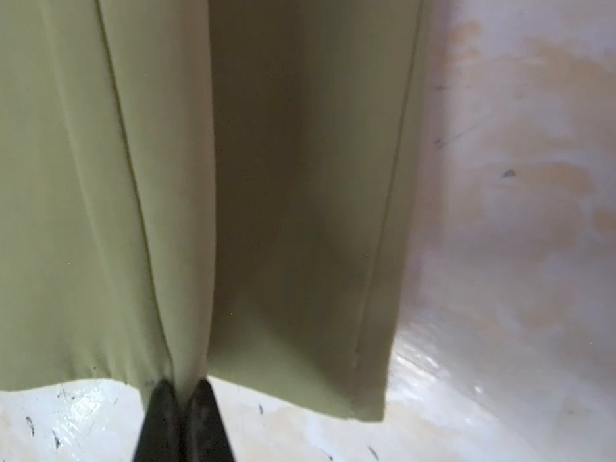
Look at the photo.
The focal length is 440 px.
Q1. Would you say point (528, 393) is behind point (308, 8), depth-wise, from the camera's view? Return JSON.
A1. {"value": true}

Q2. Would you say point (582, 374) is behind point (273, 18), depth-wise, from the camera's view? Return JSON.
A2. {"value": true}

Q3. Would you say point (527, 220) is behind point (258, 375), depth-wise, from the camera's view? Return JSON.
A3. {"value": false}

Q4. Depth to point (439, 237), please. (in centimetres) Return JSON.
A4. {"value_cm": 12.7}

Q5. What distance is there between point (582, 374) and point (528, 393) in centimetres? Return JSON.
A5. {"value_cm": 1.2}

